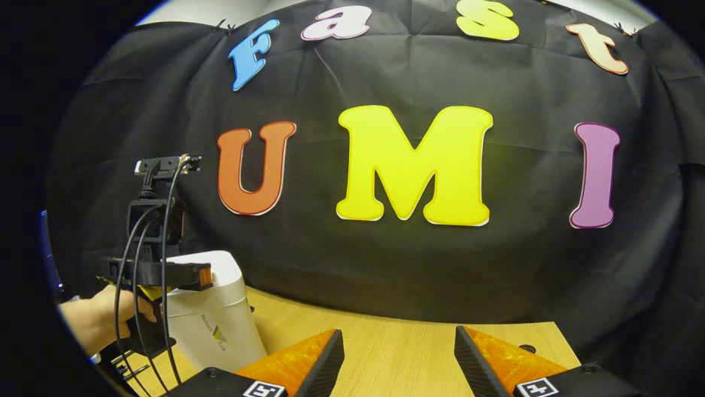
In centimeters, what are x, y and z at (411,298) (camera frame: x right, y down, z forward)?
(15.0, 30.1, 57.9)

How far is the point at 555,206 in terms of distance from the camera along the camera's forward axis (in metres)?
0.415

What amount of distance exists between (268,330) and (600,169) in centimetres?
103.2

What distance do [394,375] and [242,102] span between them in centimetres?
95.1

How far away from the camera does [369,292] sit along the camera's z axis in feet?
2.008

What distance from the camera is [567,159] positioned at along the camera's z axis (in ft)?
1.279

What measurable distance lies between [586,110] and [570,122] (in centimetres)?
8.0

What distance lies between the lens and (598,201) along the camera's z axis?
35.8 centimetres

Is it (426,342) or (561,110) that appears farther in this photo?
(426,342)

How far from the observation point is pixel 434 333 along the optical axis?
54.8 cm

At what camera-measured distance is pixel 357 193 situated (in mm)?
578

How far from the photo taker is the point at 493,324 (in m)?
0.520

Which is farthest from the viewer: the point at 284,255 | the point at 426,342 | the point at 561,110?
the point at 284,255

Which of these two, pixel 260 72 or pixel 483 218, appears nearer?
pixel 483 218

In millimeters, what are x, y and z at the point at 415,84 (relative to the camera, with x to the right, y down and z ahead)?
(134, -315, 505)

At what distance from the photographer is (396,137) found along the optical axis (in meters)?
0.533

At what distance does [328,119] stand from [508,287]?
26.56 inches

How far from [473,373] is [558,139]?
58.4 centimetres

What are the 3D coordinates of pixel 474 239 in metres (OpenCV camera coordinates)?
(0.281, 0.104, 0.499)

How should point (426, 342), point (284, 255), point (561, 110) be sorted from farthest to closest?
point (284, 255) > point (426, 342) > point (561, 110)

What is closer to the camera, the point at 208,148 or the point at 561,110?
the point at 561,110

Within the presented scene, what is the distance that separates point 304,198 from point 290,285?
323 millimetres

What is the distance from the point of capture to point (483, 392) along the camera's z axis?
0.061 metres
